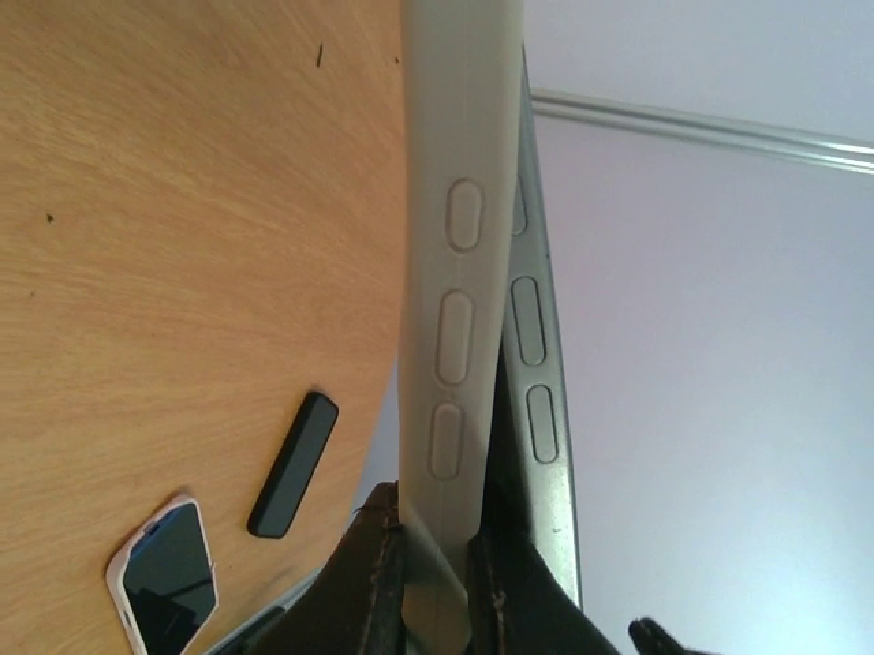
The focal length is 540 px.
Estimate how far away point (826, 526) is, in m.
0.676
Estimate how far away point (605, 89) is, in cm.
73.3
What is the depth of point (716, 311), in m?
0.726
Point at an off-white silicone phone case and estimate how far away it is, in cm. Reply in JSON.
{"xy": [462, 44], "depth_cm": 5.3}
